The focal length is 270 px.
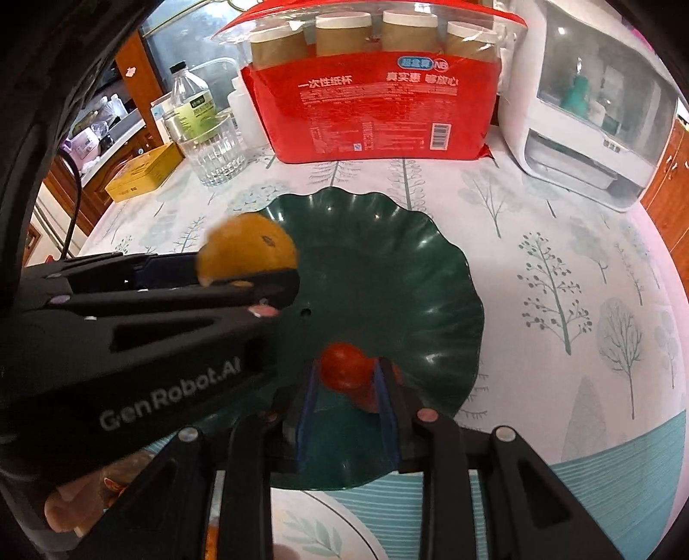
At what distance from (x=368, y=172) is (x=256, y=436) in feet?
0.97

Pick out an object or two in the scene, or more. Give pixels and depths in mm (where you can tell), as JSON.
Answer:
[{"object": "white plate", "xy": [310, 530]}, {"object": "blurred orange fruit", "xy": [248, 254], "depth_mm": 106}, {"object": "red tomato", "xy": [345, 366], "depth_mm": 109}, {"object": "dark green scalloped plate", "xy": [431, 259], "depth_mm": 195}]

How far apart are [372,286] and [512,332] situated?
0.389 feet

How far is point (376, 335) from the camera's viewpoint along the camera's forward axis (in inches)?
7.15

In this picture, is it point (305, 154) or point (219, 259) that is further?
point (305, 154)

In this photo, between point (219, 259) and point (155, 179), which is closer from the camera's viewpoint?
point (219, 259)

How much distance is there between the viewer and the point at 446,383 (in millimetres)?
146

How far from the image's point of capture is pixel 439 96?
20.6 cm

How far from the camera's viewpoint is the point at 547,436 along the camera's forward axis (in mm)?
130

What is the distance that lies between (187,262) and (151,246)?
0.788 ft

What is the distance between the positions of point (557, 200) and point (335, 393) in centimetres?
34.7

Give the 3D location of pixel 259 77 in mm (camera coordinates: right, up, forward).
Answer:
(-89, 226, 191)

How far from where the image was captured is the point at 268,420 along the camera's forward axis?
0.08m

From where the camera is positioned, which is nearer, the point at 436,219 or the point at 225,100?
the point at 436,219

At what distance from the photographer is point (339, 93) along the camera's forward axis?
0.703 feet

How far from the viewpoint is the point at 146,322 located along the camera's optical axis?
0.142ft

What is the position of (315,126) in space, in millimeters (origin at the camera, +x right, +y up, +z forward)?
(-35, 195, 256)

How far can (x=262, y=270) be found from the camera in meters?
0.11
